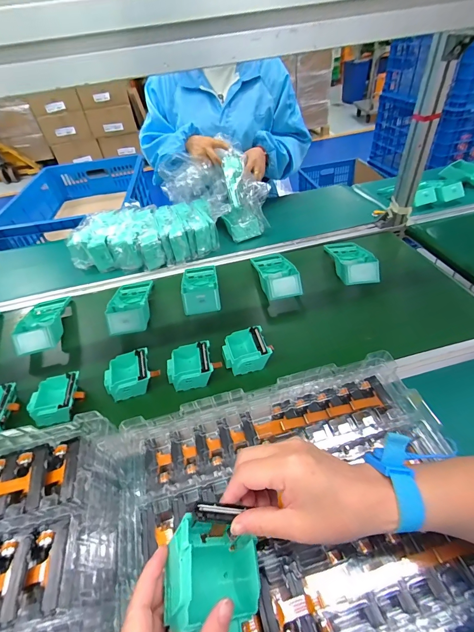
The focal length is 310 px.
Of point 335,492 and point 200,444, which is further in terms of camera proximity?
point 200,444

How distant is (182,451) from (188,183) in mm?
778

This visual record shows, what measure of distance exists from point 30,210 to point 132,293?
0.968m

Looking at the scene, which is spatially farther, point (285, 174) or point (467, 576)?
point (285, 174)

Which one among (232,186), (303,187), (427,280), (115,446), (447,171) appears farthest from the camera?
(303,187)

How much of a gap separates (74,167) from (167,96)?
3.138 feet

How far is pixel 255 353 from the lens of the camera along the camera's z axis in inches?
21.33

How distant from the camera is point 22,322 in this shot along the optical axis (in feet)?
2.182

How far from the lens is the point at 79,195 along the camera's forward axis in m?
1.705

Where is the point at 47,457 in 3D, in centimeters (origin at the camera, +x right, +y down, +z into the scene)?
(-20.9, 15.7, 34.1)

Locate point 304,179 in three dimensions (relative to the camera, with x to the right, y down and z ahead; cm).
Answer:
(56.6, -114.4, 258.4)

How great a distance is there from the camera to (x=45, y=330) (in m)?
0.627

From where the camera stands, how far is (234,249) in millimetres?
912

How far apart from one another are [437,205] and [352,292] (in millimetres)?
619

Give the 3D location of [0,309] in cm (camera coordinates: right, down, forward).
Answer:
(-58.8, -1.6, 76.6)

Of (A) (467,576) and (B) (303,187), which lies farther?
(B) (303,187)

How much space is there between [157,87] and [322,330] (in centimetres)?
89.6

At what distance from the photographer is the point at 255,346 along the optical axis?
573 mm

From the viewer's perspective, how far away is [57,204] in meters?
1.597

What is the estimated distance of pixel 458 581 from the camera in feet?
0.958

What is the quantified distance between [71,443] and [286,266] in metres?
0.577

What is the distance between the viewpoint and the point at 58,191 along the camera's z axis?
1620 mm

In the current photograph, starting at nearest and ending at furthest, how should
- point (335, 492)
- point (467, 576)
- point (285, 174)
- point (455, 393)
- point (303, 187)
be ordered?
1. point (335, 492)
2. point (467, 576)
3. point (455, 393)
4. point (285, 174)
5. point (303, 187)
